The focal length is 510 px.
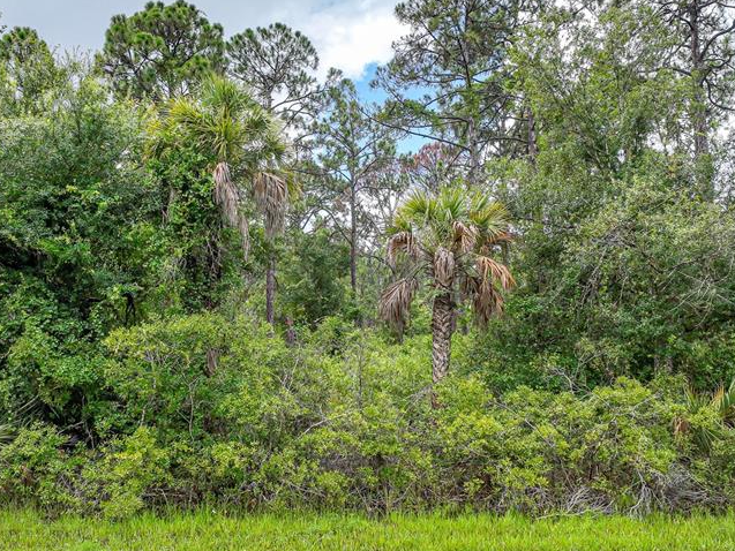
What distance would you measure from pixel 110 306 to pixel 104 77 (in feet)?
31.3

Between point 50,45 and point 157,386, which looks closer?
point 157,386

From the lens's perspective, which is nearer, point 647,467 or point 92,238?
point 647,467

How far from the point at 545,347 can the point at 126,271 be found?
762 centimetres

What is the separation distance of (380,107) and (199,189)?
14753 mm

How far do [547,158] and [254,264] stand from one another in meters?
6.86

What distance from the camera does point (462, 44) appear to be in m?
18.4

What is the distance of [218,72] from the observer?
16390mm

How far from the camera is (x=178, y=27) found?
1573 centimetres

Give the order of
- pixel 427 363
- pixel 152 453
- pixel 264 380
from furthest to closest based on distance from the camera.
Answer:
1. pixel 427 363
2. pixel 264 380
3. pixel 152 453

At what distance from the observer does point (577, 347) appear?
365 inches

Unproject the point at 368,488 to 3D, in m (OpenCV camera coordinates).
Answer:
(0.00, 2.73, 6.57)

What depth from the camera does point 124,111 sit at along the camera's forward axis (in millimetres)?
8332

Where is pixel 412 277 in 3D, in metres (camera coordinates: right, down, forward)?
(0.82, 0.04, 9.73)

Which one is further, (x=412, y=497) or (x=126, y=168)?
(x=126, y=168)

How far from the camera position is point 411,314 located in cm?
1029

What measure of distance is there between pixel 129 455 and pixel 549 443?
5160 millimetres

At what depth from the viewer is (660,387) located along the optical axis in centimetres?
814

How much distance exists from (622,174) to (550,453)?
6737 millimetres

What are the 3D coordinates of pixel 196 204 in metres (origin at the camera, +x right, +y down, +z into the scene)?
(-2.77, -1.14, 8.18)

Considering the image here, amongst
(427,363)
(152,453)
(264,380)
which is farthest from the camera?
(427,363)

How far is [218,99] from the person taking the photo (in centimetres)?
868

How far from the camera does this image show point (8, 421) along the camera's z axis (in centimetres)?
674
